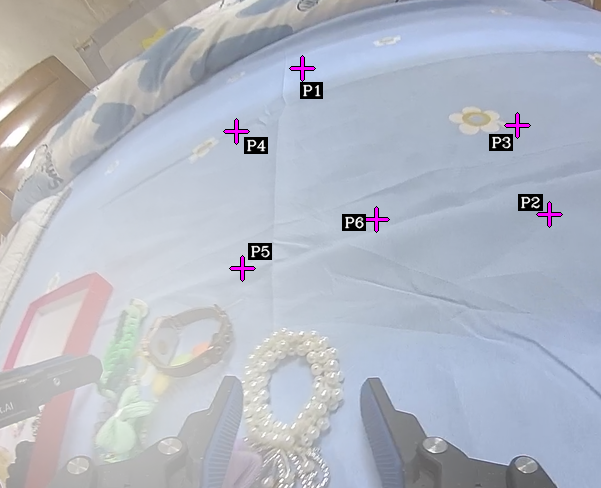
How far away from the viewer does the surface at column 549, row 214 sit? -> Around 151 mm.
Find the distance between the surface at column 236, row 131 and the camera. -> Maybe 400 mm.
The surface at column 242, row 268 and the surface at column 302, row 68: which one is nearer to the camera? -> The surface at column 242, row 268 is closer to the camera.
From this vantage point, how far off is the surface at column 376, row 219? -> That's 203 mm.
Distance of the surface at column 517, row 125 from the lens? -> 212 mm, roughly.
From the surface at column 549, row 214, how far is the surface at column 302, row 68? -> My estimate is 446 mm.
